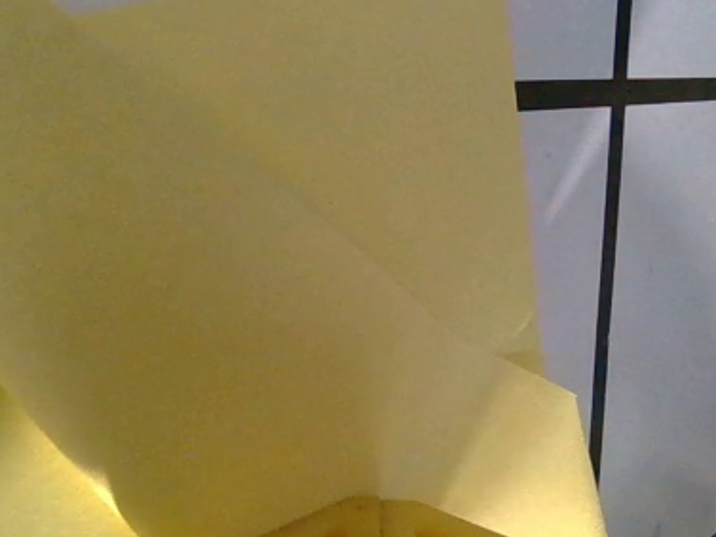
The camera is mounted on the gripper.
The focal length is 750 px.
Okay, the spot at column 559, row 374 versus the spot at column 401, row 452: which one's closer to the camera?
the spot at column 401, row 452
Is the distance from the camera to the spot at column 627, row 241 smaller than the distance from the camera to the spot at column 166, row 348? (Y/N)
N
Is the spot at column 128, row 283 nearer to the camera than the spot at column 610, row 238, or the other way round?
the spot at column 128, row 283
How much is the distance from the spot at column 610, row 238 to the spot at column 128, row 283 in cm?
8.0 centimeters
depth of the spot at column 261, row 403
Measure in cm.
7.9 centimeters
